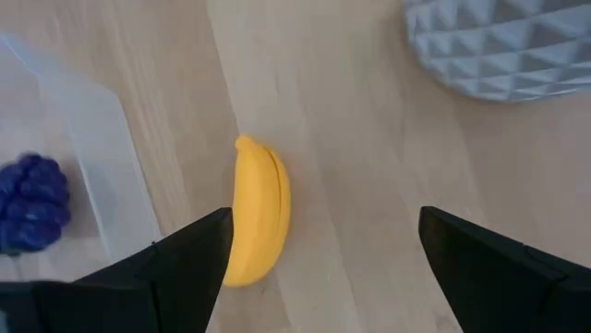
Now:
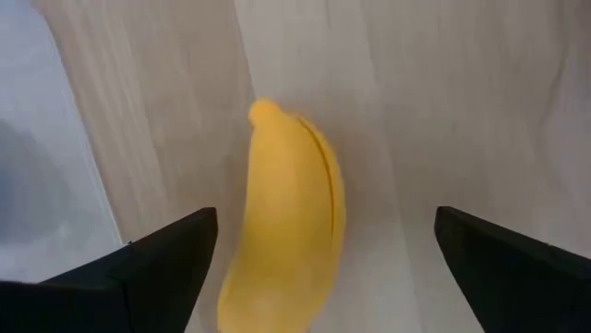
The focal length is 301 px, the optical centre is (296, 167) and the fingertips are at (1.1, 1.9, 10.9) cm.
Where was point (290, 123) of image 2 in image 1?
[259, 150]
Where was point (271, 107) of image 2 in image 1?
[248, 140]
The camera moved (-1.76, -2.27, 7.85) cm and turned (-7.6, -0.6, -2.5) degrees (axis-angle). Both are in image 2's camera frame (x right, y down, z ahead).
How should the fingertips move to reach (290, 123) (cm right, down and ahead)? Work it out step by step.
Match in image 1: (259, 150)
Lens distortion: small
With the camera's turn undone = (259, 150) rotated by (7.6, 0.6, 2.5) degrees = (263, 108)
Parallax in x = 263 - 290 = -27 px
Pixels from centre = 263 - 296 = -33 px
Depth = (focal length * move right - pixels from centre * move ahead) / parallax = (301 * (-1.76) - (-33) * 7.85) / (-27) = (-529.76 - (-259.05)) / (-27) = -270.71 / (-27) = 10.0 cm
Right of the camera = (x - centre x) * depth / focal length = (290 - 296) * 10.0 / 301 = -0.2 cm
Down from the camera = (y - centre y) * depth / focal length = (123 - 167) * 10.0 / 301 = -1.5 cm
From the fingertips = (right, down, depth) - fingertips = (-0.2, -1.5, 10.0) - (1.1, 1.9, 10.9) = (-1.3, -3.4, -0.9) cm
If I closed now, would that point be between the fingertips? no
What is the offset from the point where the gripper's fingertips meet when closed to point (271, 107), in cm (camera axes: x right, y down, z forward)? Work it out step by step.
Match in image 1: (248, 140)
Lens distortion: small
With the camera's turn undone = (248, 140) rotated by (7.6, 0.6, 2.5) degrees = (252, 97)
Parallax in x = 252 - 271 = -19 px
Pixels from centre = 252 - 296 = -44 px
Depth = (focal length * move right - pixels from centre * move ahead) / parallax = (301 * (-1.76) - (-44) * 7.85) / (-19) = (-529.76 - (-345.4)) / (-19) = -184.36 / (-19) = 9.7 cm
Right of the camera = (x - centre x) * depth / focal length = (271 - 296) * 9.7 / 301 = -0.8 cm
Down from the camera = (y - centre y) * depth / focal length = (107 - 167) * 9.7 / 301 = -1.9 cm
From the fingertips = (right, down, depth) - fingertips = (-0.8, -1.9, 9.7) - (1.1, 1.9, 10.9) = (-1.9, -3.8, -1.2) cm
If I closed now, would that point be between the fingertips? no
